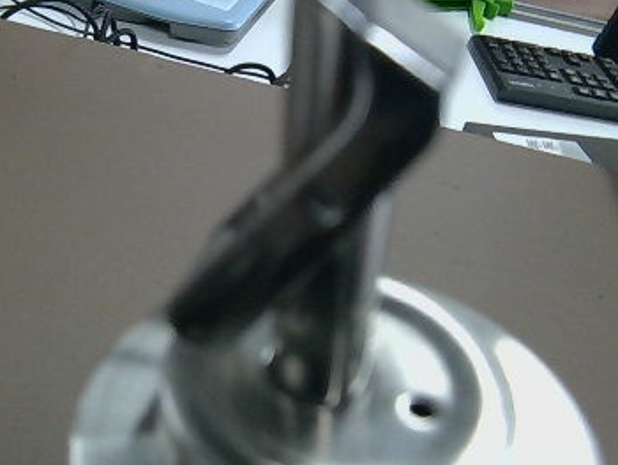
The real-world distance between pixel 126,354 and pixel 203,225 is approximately 0.30 meters.
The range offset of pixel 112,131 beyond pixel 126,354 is 0.35 meters.
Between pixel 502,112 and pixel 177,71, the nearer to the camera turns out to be pixel 177,71.
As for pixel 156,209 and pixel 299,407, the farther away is pixel 156,209.
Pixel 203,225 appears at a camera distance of 0.46 meters.
